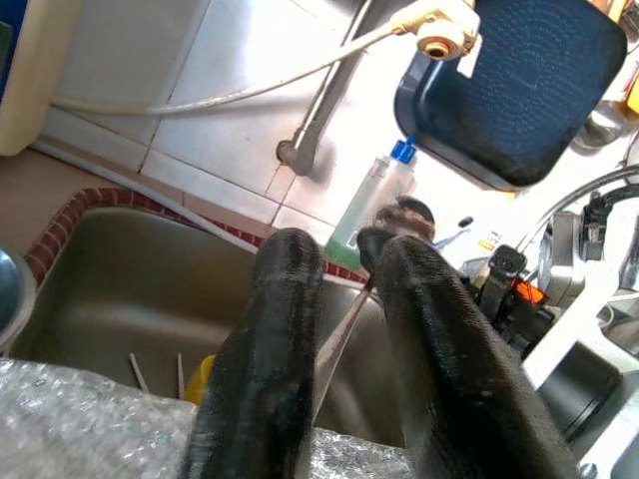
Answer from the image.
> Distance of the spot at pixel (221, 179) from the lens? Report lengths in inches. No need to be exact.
21 inches.
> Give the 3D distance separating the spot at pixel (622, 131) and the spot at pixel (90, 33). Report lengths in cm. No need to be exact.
80 centimeters.
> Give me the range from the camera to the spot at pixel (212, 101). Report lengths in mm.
495 millimeters.
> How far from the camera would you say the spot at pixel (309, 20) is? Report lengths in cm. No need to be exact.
50 centimeters.
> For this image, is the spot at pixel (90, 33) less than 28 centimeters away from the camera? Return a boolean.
False
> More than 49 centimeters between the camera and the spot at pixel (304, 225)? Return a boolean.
True
